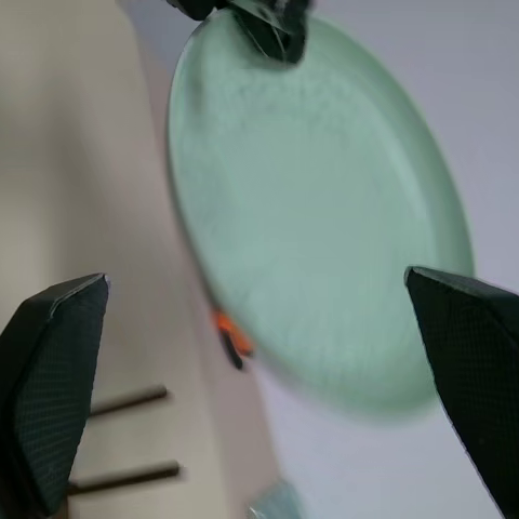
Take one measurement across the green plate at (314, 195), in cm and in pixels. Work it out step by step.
Real size: about 17.5 cm
Endpoints: (263, 58), (396, 410)
Apparent size = sqrt((396 - 263)^2 + (410 - 58)^2) = 376 px
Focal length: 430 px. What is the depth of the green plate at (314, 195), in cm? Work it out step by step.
Distance from the camera = focal length * real size / apparent size = 430 * 17.5 / 376 = 20.0 cm
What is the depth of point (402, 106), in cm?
25.7
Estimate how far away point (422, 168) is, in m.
0.26
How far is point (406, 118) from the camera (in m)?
0.26
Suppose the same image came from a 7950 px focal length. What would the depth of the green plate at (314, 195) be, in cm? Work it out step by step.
Distance from the camera = focal length * real size / apparent size = 7950 * 17.5 / 376 = 370.0 cm
